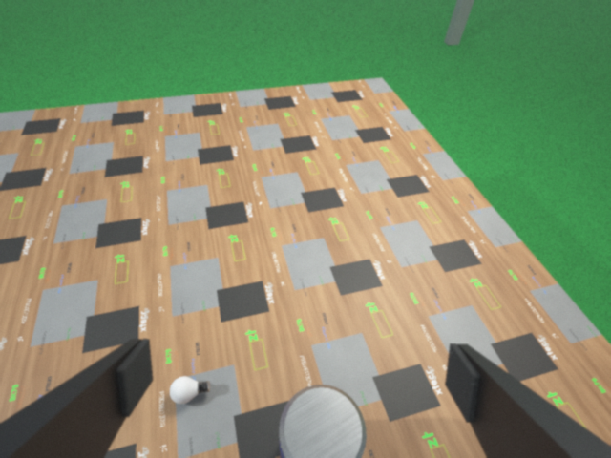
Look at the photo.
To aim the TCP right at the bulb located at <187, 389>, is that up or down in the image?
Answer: Shift down, then it points at the bulb located at <187, 389>.
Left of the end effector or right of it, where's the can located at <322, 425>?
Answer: I'm going with right.
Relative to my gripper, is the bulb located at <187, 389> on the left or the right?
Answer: left
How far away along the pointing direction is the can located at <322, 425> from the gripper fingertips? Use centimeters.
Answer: Approx. 12 centimeters.
